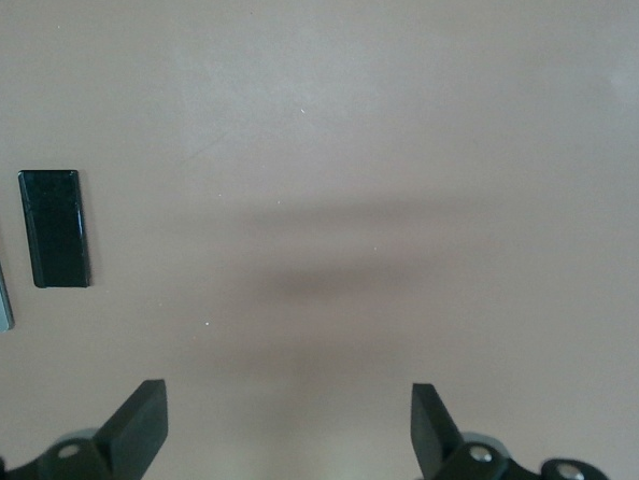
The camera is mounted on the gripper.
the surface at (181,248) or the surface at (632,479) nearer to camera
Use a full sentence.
Measured from the camera, the closer of the surface at (181,248) and the surface at (632,479) is the surface at (181,248).
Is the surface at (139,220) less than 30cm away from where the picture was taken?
No.
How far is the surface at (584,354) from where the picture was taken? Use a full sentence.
The image puts the surface at (584,354) at a depth of 59.9cm.
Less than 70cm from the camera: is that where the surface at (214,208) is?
Yes.
